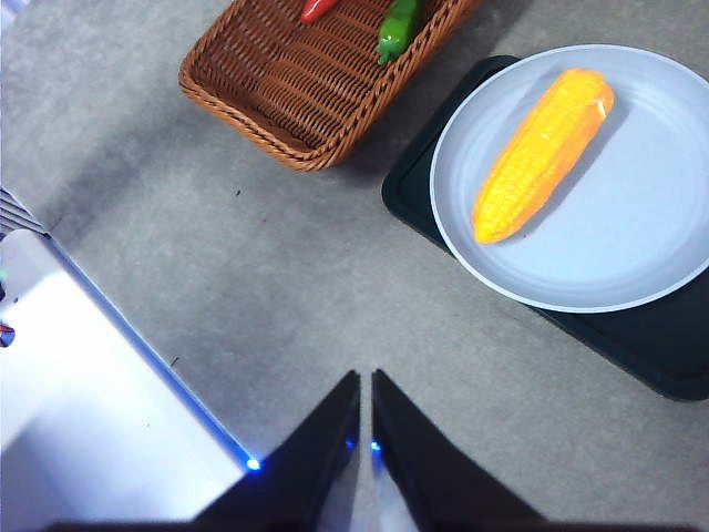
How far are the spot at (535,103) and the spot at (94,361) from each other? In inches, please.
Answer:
16.6 in
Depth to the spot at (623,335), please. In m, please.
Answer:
0.318 m
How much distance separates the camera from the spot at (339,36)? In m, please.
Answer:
0.470 m
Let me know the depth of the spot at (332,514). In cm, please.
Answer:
8.0 cm
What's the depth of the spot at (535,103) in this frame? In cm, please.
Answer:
37.9 cm
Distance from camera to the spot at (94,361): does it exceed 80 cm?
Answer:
No
